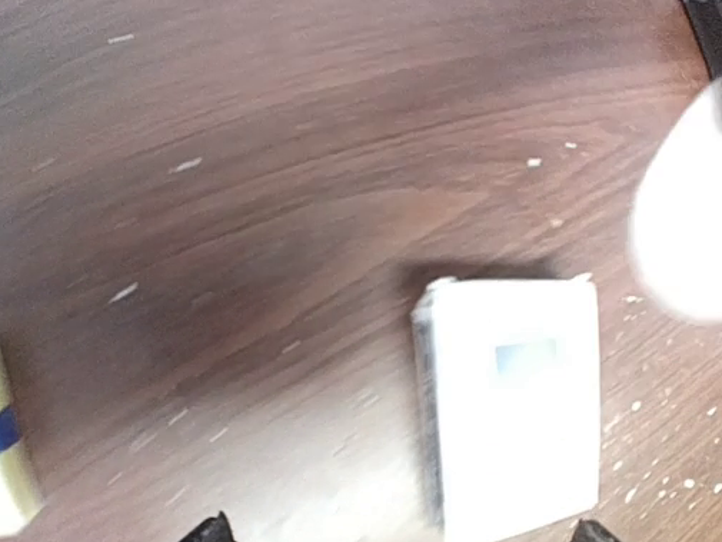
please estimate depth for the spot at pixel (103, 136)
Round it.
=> 15 cm
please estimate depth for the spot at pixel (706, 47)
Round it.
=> 20 cm
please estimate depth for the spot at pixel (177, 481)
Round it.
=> 15 cm
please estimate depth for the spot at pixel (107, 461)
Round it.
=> 14 cm
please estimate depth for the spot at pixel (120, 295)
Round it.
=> 15 cm
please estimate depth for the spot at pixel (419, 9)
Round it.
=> 17 cm
